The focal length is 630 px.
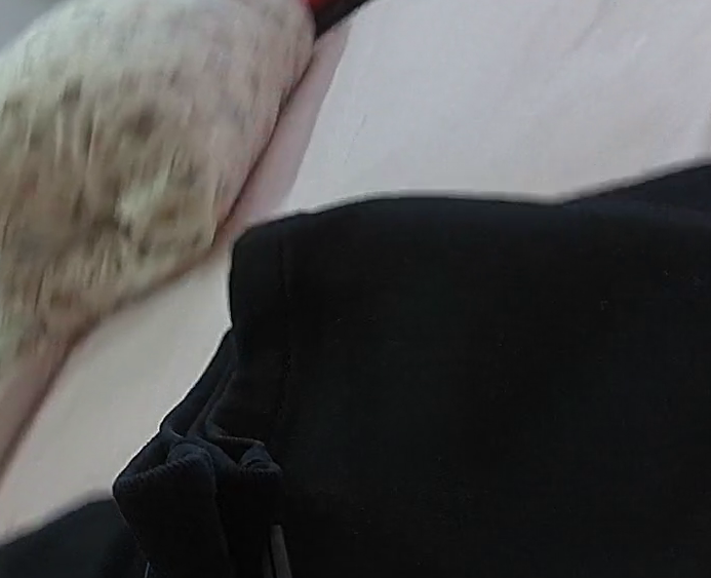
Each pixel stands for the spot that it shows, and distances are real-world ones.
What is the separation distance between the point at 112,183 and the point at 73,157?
5.5 centimetres

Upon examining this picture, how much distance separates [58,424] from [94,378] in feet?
0.222

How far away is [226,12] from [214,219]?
37.6 centimetres

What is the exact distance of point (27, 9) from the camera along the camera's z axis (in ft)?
6.484

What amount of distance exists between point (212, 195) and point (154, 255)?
0.322ft

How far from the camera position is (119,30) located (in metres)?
0.725

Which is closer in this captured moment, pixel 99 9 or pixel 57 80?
pixel 57 80

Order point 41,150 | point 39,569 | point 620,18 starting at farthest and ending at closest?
point 41,150 → point 620,18 → point 39,569

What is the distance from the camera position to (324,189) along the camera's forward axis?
60.3 cm

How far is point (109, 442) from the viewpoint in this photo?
0.515 metres

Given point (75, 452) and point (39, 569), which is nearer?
point (39, 569)

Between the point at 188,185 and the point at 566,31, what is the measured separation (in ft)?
1.314

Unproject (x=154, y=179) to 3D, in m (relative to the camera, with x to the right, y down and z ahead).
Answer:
(-0.206, -0.120, 0.637)

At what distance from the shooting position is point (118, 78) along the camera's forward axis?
649mm

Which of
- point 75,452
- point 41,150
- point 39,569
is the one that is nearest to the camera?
point 39,569

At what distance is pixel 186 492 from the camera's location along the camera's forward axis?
8.4 centimetres

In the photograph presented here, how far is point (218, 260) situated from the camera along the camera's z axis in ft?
2.143

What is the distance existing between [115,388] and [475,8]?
0.583 meters

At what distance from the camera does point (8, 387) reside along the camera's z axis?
2.372 feet

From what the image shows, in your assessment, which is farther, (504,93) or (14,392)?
(14,392)

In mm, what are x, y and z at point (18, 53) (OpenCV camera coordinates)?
(-441, -346, 749)

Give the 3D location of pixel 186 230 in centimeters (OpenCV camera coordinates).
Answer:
(-17.6, -6.4, 65.3)

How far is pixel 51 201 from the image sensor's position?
0.707 meters
